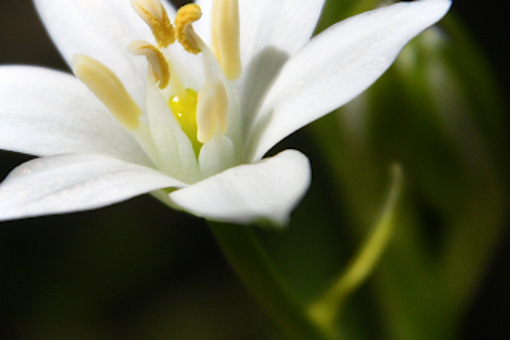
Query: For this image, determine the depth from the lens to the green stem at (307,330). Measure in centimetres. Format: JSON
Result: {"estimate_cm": 7.3}
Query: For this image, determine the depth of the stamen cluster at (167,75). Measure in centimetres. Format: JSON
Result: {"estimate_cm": 7.1}
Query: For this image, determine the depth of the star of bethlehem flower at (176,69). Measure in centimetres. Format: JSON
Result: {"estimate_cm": 7.4}
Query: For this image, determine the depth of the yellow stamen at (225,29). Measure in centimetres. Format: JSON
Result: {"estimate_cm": 6.8}
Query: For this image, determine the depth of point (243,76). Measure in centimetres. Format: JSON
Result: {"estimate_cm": 7.2}
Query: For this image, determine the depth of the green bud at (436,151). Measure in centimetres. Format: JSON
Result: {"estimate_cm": 7.9}
